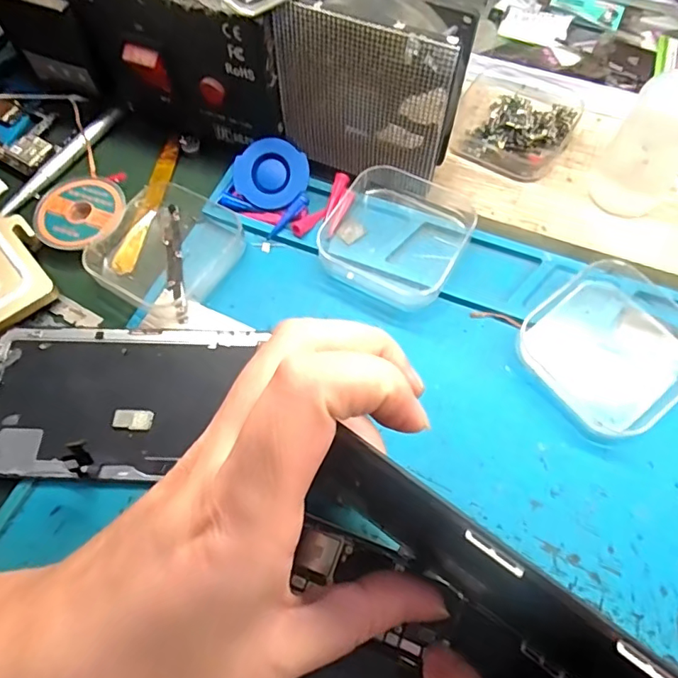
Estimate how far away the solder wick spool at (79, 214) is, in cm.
26.5
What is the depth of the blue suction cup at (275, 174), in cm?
26.2
